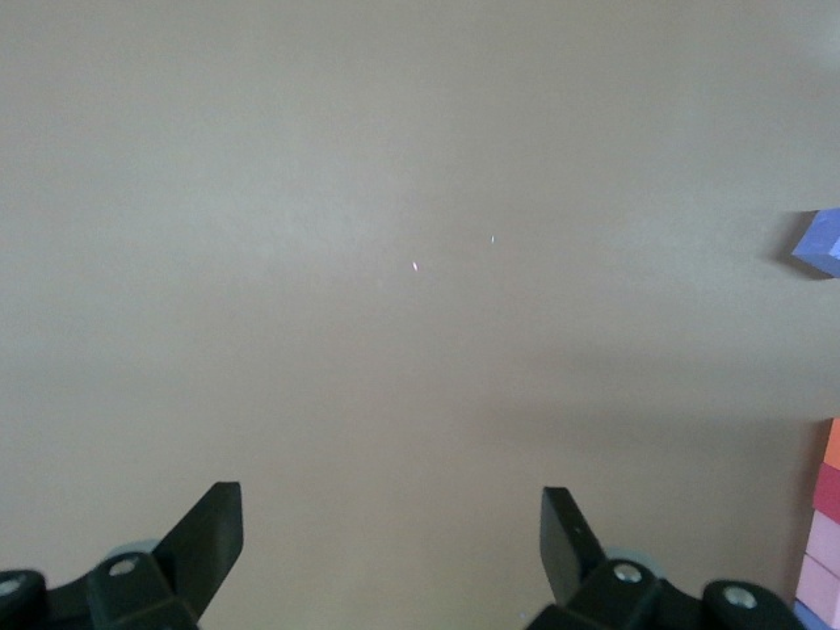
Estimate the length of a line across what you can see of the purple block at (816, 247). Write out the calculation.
True size ≈ 6.9 cm
Edges: (816, 213), (816, 268)
Size in pixels = 268 - 213 = 55 px
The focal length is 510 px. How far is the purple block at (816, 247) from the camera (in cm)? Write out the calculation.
Distance from the camera = focal length × true size / size in pixels = 510 × 6.9 / 55 = 64.0 cm
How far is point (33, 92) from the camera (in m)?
0.636
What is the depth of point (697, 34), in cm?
60.6
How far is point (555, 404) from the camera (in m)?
0.638
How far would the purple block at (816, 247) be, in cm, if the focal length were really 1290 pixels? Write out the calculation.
Distance from the camera = focal length × true size / size in pixels = 1290 × 6.9 / 55 = 161.8 cm
